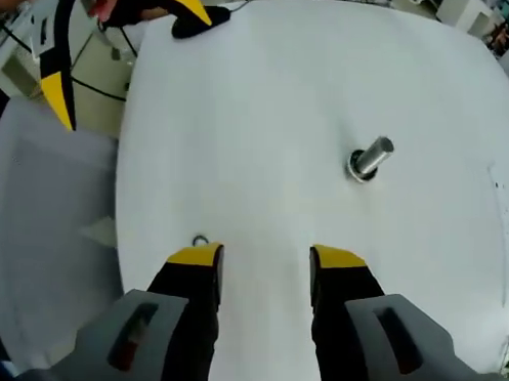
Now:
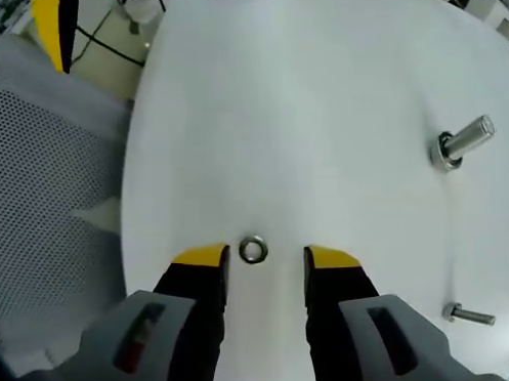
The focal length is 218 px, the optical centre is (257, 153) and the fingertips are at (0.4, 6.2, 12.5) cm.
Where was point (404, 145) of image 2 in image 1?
[318, 165]
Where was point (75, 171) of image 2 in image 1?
[75, 197]
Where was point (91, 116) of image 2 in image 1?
[86, 153]
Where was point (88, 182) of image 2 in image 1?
[86, 205]
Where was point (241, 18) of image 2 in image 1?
[199, 60]
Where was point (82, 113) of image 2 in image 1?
[79, 151]
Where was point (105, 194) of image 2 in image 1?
[101, 214]
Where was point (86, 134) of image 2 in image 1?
[82, 167]
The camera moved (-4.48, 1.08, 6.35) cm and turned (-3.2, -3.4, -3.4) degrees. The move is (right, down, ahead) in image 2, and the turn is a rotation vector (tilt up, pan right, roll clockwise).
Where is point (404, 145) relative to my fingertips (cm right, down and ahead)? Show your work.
Match in image 1: (318, 165)
Lens distortion: too large to triangulate
Depth ≈ 15.3 cm
Right of the camera ≈ 12.3 cm
Down from the camera ≈ -0.7 cm
Offset = (right, down, depth) - fingertips = (12.3, -0.7, 15.3) - (0.4, 6.2, 12.5) = (11.9, -6.9, 2.8) cm
Would closing now pinch that exact spot? no
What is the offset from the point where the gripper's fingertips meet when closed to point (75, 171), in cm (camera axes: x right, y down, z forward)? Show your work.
Match in image 1: (75, 197)
Lens distortion: too large to triangulate
Depth ≈ 13.4 cm
Right of the camera ≈ -15.3 cm
Down from the camera ≈ 1.5 cm
Offset = (right, down, depth) - fingertips = (-15.3, 1.5, 13.4) - (0.4, 6.2, 12.5) = (-15.7, -4.7, 0.9) cm
Would closing now pinch that exact spot? no
